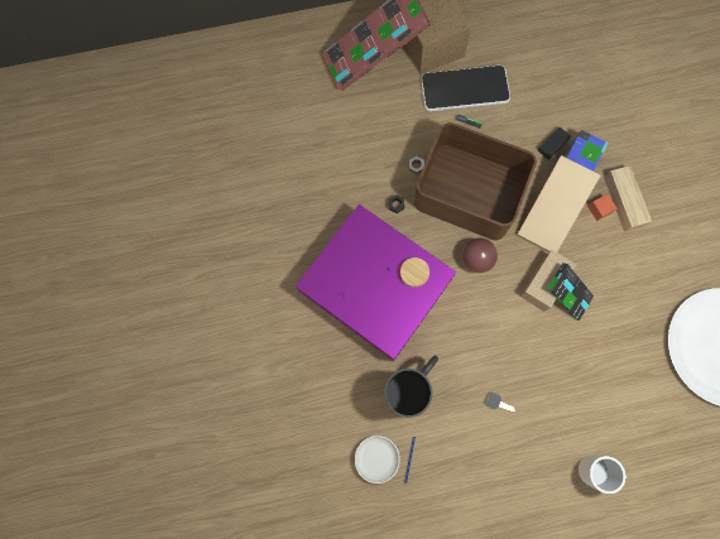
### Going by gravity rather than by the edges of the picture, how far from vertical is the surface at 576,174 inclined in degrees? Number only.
68

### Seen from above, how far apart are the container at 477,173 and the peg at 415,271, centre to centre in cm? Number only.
18.2

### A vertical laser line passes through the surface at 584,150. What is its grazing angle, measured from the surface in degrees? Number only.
90

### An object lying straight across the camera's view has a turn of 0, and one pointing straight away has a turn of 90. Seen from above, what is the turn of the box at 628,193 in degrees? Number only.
76

